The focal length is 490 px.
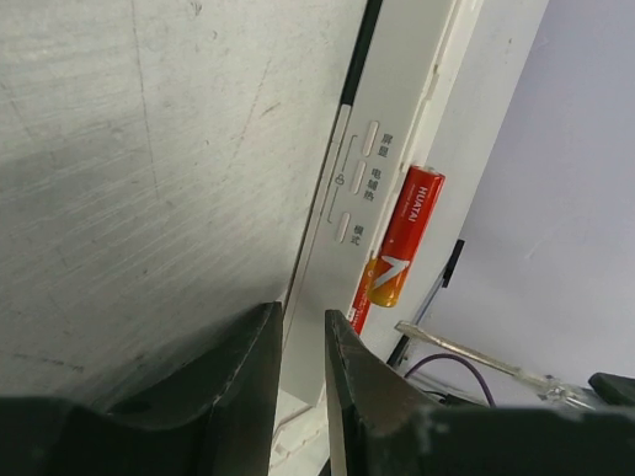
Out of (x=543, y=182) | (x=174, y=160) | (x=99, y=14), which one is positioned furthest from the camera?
(x=543, y=182)

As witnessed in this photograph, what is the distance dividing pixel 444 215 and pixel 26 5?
0.43 metres

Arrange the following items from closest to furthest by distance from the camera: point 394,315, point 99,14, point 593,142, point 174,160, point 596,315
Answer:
point 99,14
point 174,160
point 394,315
point 593,142
point 596,315

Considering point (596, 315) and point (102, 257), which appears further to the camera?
point (596, 315)

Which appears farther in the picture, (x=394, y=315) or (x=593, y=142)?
(x=593, y=142)

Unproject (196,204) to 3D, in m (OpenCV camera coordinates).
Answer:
(-0.024, -0.006, 0.095)

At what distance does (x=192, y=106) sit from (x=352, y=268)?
0.258 ft

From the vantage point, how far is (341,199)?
0.14 m

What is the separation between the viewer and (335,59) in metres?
0.12

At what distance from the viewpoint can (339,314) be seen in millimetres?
135

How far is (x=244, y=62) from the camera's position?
3.57 inches

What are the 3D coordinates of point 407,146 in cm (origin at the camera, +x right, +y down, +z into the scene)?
(2.4, -2.4, 13.2)

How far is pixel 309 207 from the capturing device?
147 millimetres

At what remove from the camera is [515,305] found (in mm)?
741

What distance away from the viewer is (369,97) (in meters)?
0.13

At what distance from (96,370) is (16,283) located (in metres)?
0.03

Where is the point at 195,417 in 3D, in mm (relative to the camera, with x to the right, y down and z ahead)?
(-16, 24, 63)

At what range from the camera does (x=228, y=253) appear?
0.372 ft

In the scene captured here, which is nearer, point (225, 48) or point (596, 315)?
point (225, 48)

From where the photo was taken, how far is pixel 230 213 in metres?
0.11

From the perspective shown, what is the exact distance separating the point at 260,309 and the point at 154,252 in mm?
56

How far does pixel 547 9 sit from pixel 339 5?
53.6 cm

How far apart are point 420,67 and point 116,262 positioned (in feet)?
0.29
